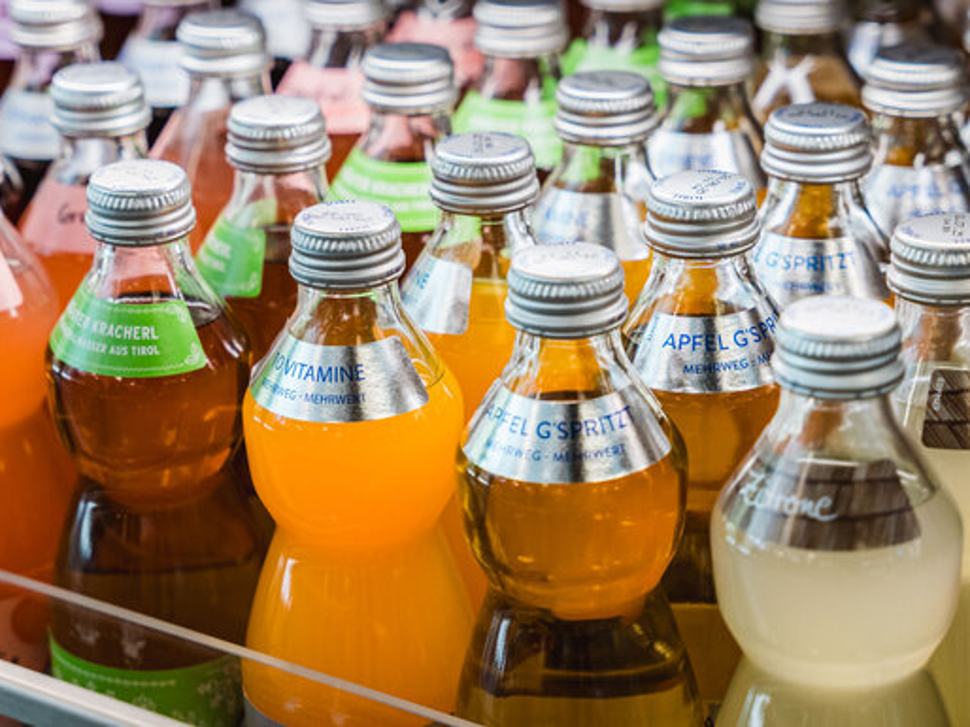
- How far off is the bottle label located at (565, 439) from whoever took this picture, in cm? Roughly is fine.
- Roughly 67 centimeters from the viewpoint.
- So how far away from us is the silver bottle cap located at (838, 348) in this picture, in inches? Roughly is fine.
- Around 25 inches.
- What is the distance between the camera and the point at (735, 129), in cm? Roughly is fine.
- It's 81 centimeters away.
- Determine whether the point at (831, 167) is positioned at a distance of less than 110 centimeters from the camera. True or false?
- true
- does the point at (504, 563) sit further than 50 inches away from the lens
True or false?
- false
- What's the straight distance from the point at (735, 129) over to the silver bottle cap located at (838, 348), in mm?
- About 191 millimeters, straight-line.
